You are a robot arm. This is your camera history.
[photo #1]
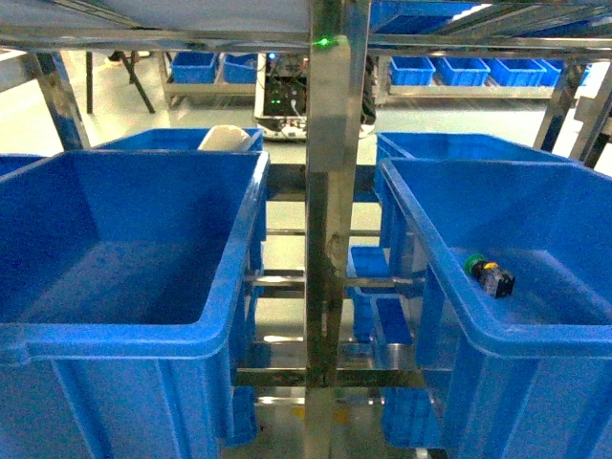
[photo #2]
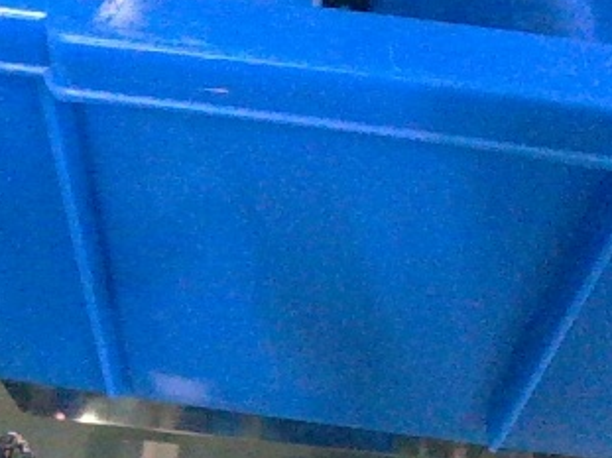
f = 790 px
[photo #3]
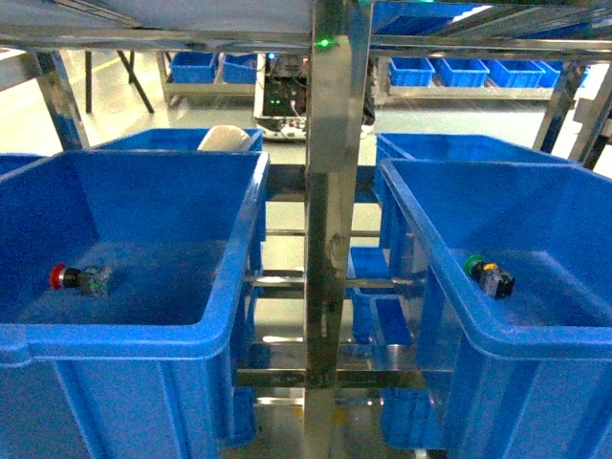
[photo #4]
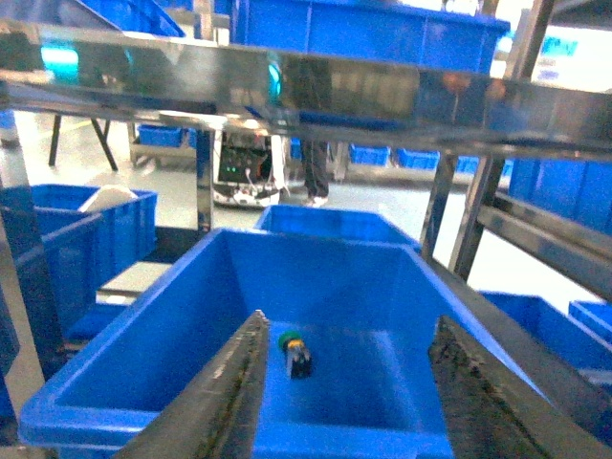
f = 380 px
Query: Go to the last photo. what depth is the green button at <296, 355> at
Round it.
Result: 22 inches, roughly.
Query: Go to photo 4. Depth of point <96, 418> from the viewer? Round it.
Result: It's roughly 9 inches from the lens.
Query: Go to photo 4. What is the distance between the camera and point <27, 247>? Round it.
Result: 13 inches or so.
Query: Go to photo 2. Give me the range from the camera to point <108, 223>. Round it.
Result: Looks like 8 inches.
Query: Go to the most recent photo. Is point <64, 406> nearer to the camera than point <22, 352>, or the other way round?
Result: Point <64, 406> is closer to the camera.
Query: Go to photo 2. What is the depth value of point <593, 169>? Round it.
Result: 7 inches.
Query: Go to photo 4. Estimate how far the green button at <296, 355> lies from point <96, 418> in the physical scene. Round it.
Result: Just about 14 inches.
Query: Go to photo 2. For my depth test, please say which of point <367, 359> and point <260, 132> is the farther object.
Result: My answer is point <367, 359>.
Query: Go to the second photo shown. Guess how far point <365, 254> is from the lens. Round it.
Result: I'd estimate 8 inches.
